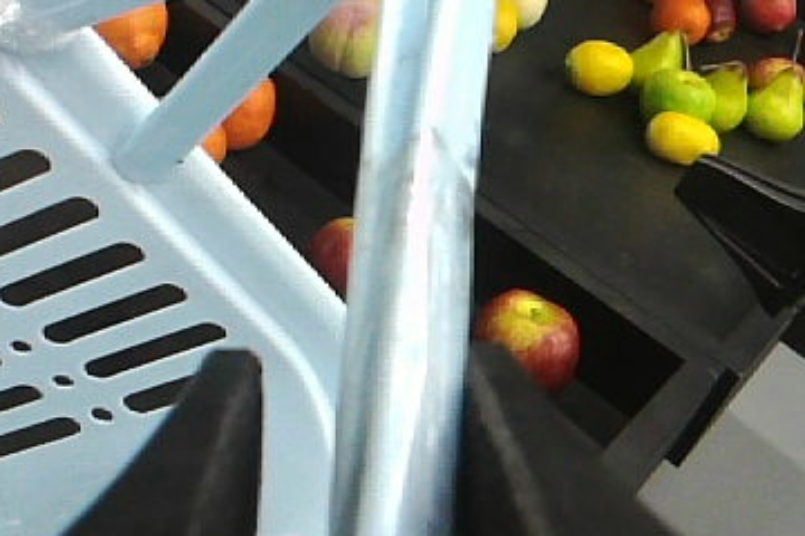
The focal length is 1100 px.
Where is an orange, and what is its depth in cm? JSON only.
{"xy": [144, 34], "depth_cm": 94.5}
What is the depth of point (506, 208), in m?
0.869
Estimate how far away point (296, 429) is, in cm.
29.4
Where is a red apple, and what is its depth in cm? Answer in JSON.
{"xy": [535, 329], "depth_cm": 74.4}
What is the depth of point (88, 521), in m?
0.081
